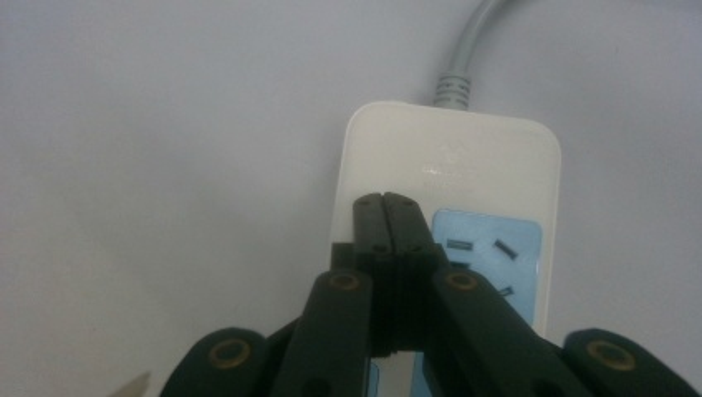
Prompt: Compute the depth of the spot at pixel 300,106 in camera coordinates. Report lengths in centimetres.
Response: Roughly 15.0 centimetres from the viewpoint.

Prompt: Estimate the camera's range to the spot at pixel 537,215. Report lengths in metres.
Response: It's roughly 0.114 metres from the lens.

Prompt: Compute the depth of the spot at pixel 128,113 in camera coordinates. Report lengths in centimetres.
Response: 15.1 centimetres or so.

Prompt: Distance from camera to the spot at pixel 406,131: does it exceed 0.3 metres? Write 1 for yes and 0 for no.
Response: 0

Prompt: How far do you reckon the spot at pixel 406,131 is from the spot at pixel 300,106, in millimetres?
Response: Looks like 52 millimetres.

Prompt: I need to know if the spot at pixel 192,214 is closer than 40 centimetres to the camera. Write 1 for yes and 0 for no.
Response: 1

